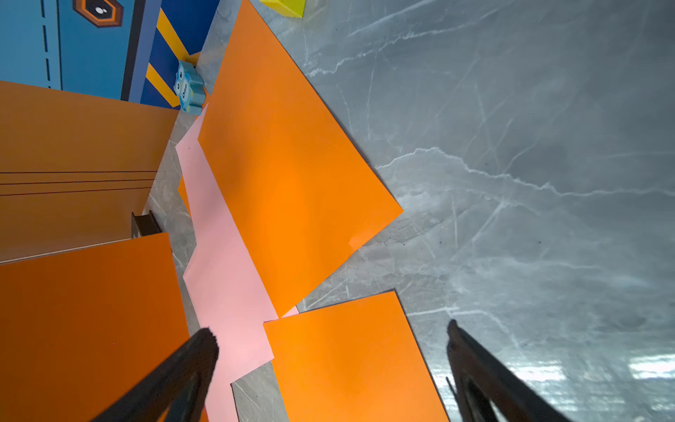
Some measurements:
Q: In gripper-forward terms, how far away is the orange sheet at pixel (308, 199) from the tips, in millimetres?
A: about 159 mm
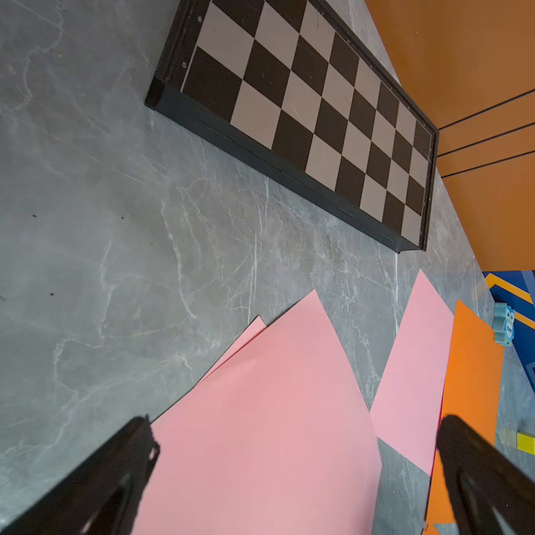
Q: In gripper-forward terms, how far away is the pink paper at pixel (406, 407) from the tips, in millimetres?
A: about 203 mm
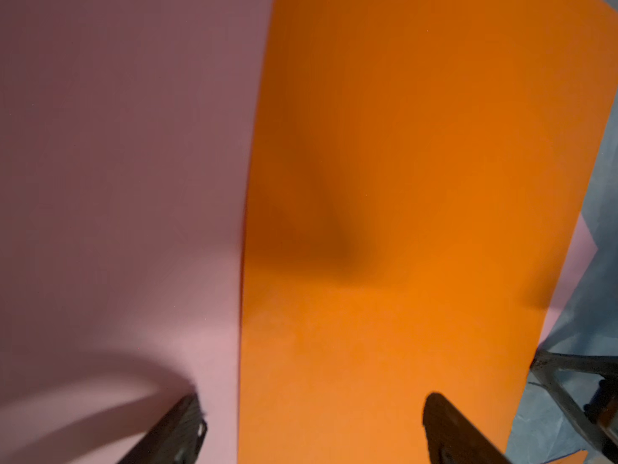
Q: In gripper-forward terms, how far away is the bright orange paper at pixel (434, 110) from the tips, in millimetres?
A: about 55 mm
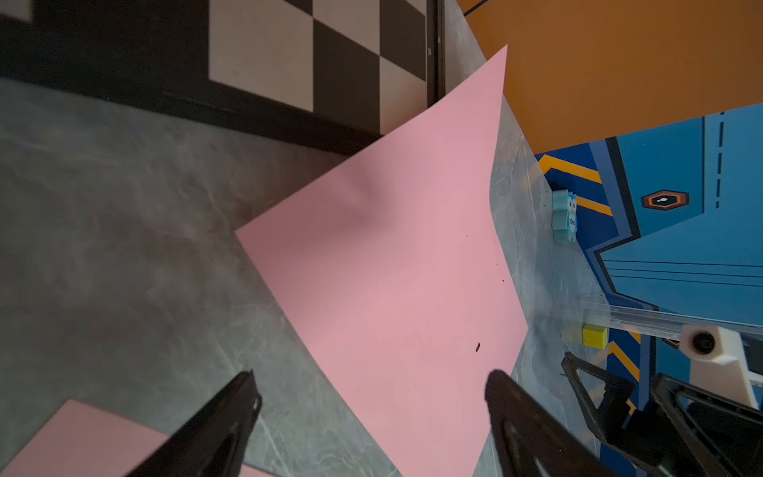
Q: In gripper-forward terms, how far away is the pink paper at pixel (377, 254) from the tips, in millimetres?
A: about 87 mm
